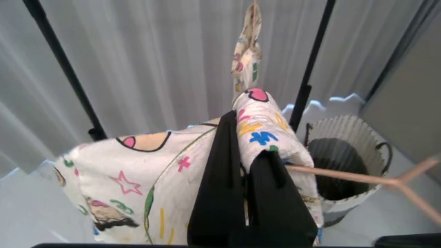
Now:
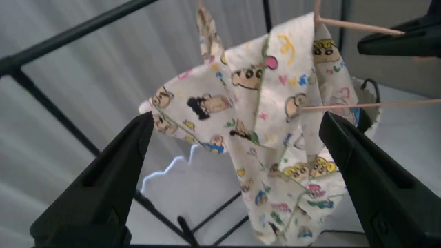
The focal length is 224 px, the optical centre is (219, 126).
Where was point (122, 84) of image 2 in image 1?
[145, 41]
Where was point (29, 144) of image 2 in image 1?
[30, 62]
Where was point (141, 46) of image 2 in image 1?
[178, 11]
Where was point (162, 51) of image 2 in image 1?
[198, 24]
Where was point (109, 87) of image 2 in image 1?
[130, 39]
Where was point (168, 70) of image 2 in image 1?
[195, 46]
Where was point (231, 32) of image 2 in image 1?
[274, 33]
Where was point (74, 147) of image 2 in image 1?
hidden
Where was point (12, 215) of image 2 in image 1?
out of view
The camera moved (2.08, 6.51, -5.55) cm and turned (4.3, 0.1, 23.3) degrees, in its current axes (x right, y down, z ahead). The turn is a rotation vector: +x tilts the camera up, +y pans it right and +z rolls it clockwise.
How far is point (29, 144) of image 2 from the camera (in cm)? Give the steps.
Same point in image 1: (30, 62)
Lens distortion: too large to triangulate
Depth ~ 108.0 cm
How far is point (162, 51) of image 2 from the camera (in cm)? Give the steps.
Same point in image 1: (198, 24)
Lens distortion: small
With the camera's turn undone = (198, 24) rotated by (-4.3, -0.1, -23.3) degrees = (164, 59)
Shift in y = 59 - 51 = 8 px, too small to triangulate
Depth ~ 124.0 cm
